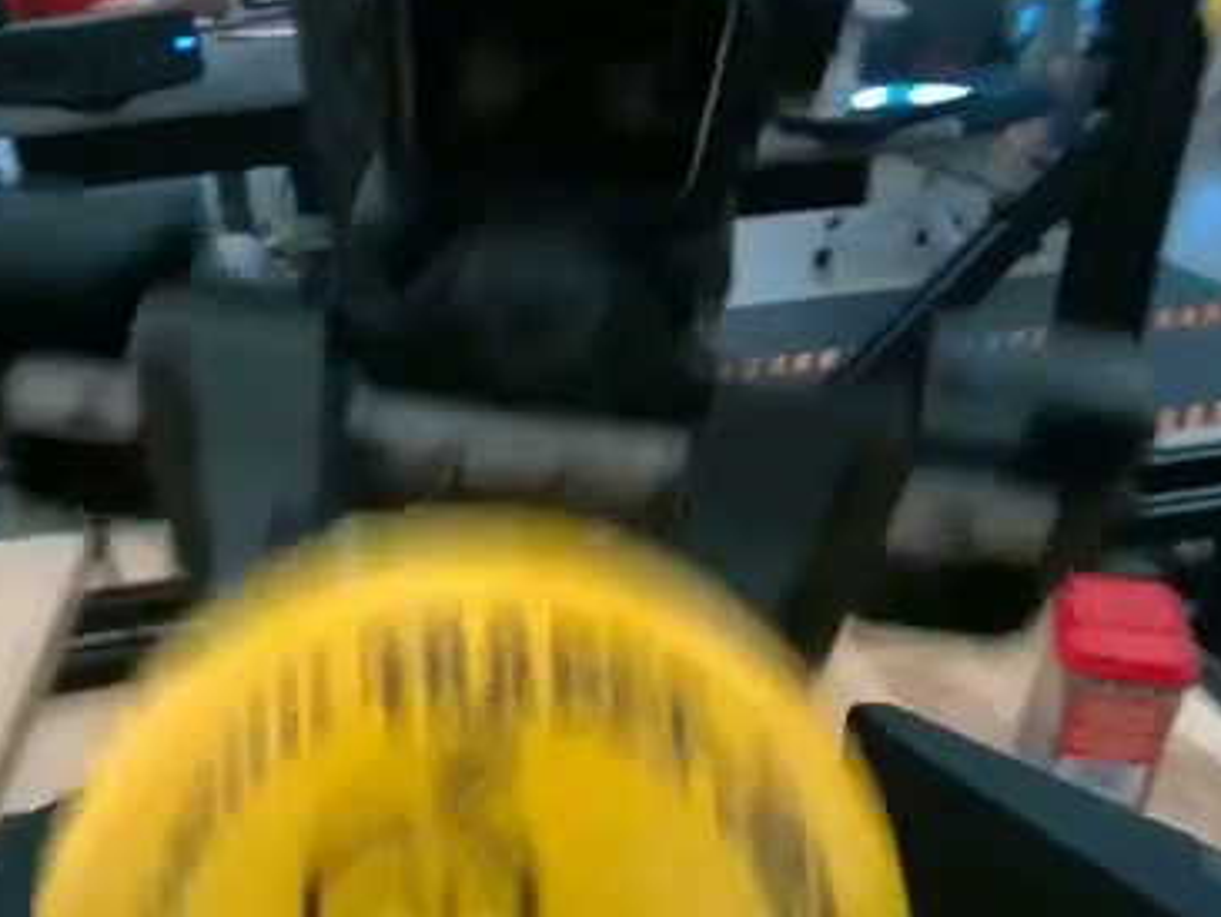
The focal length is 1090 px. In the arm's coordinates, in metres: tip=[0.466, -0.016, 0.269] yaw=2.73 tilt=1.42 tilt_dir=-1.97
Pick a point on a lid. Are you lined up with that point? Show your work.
Lid: pixel (1122, 637)
Going straight down, the gripper lands: below the picture
Gap right in the picture ≈ 0.228 m
Gap up in the picture ≈ 0.272 m
Picture right, in the arm's axes = (cos(yaw), sin(yaw)) = (cos(2.73), sin(2.73)) = (-0.916, 0.400)
Picture up, in the arm's axes = (-sin(yaw), cos(yaw)) = (-0.400, -0.916)
Move = gap right · picture right + gap up · picture up = 0.228 · (-0.916, 0.400) + 0.272 · (-0.400, -0.916) = (-0.318, -0.158) m
Goal = tip + move = (0.466, -0.016) + (-0.318, -0.158) = (0.148, -0.174) m
Distance to move = √((-0.318)² + (-0.158)²) = 0.355 m
Lined up (within 0.02 m)? 0.355 ≥ 0.02, so no
